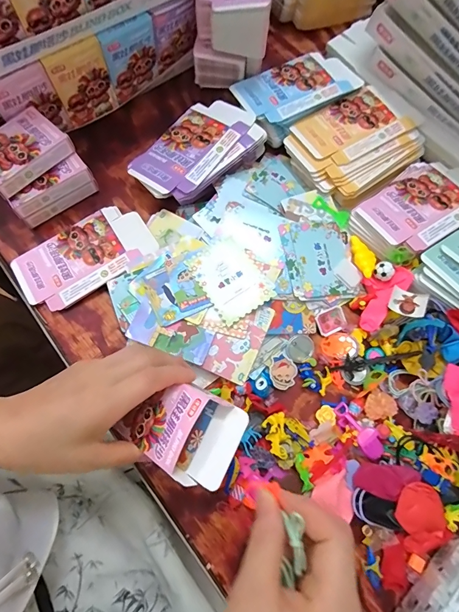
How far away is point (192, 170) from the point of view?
0.406 m

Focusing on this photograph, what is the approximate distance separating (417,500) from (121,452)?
27.1cm

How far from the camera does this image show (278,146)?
45.3cm

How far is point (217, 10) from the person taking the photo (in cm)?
38.7

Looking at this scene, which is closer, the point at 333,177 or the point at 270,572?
the point at 270,572

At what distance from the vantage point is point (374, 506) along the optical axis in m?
0.331

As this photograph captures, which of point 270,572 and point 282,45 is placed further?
point 282,45

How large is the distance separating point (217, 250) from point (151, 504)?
0.292m

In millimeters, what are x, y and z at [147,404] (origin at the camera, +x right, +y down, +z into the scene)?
(-71, 86, 305)

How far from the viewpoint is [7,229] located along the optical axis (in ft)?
1.379

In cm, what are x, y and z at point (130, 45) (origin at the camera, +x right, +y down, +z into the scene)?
(-11.5, -30.2, 40.8)

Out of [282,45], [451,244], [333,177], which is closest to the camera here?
[451,244]

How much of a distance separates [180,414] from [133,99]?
41.5 centimetres

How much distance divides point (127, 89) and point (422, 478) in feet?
1.826

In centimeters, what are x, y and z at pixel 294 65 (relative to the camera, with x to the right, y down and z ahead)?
(8.4, -31.0, 45.3)

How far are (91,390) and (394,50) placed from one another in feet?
1.640

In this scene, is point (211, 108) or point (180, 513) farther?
point (211, 108)

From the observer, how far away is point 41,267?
398mm

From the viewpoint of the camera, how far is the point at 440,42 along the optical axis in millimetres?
385

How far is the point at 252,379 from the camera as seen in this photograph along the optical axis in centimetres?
36.5

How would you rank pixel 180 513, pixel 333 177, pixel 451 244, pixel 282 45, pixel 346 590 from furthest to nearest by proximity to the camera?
pixel 282 45 > pixel 333 177 > pixel 451 244 > pixel 180 513 > pixel 346 590

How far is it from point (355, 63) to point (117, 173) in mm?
354

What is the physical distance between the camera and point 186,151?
41.5cm
